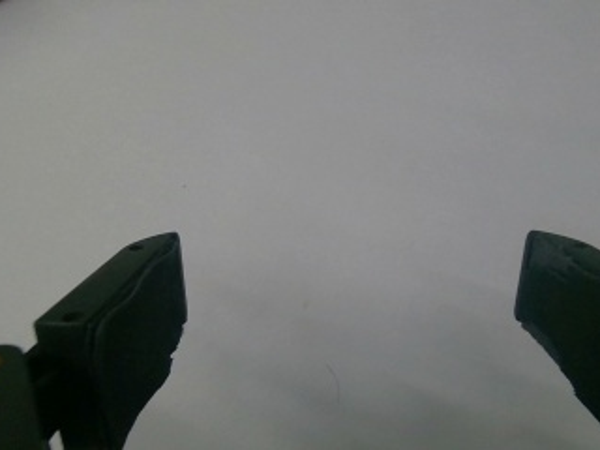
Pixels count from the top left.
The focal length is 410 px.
3D dist point [428, 30] to point [167, 126] (cm):
17.9
sensor-to-point [167, 126] distance (cm):
21.5
depth reading for point [518, 195] (cm):
16.7
point [428, 30] depth (cm):
26.5
point [169, 297] depth (from camera) (cm):
8.8
point [227, 282] → point [169, 297] length (cm):
6.3
lens-to-point [512, 59] distance (cm):
23.6
